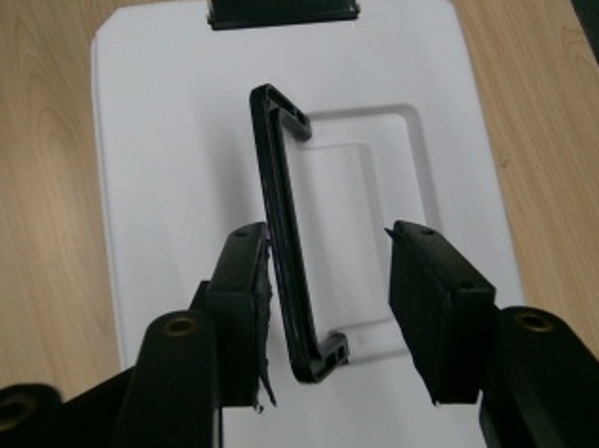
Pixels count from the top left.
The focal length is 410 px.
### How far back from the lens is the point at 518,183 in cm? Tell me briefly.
Approximately 35.0 cm.

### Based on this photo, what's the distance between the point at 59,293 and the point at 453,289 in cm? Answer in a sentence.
I get 30.5 cm.

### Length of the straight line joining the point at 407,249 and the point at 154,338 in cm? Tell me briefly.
Looks like 5.5 cm.

